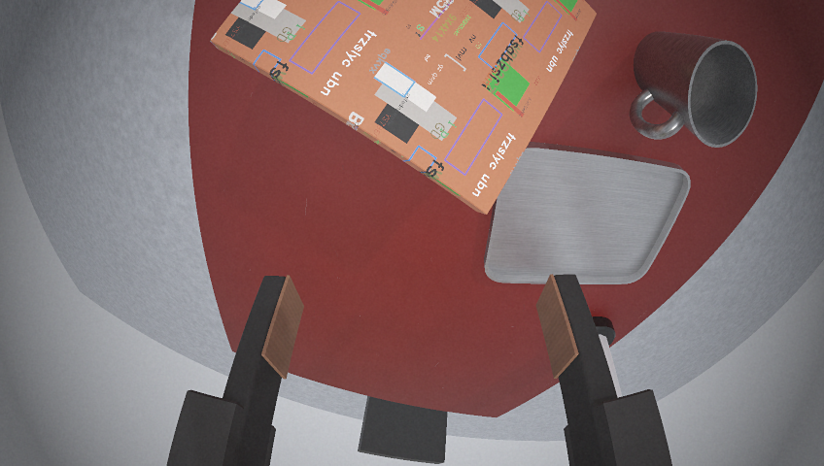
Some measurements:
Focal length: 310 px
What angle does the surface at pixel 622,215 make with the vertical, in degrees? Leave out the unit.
90
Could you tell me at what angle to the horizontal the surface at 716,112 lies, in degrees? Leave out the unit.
85
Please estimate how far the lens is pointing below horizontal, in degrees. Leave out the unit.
50
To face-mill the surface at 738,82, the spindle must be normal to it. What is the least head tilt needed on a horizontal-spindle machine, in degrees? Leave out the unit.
4
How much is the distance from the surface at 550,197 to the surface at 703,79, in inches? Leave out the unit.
7
